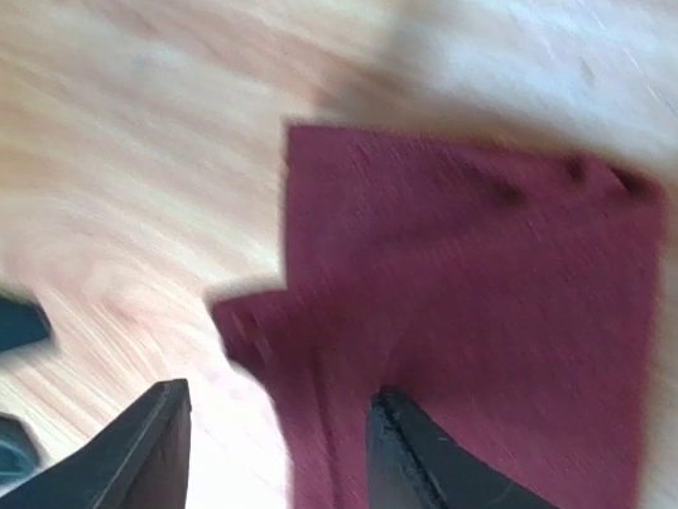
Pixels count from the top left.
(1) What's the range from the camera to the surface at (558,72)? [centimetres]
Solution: 17.0 cm.
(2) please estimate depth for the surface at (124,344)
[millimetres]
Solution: 258 mm.
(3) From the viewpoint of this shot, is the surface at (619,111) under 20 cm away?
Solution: Yep.
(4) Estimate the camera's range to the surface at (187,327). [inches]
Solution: 9.5 in.
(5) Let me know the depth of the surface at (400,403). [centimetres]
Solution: 13.1 cm.
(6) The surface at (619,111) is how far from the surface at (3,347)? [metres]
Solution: 0.133 m.
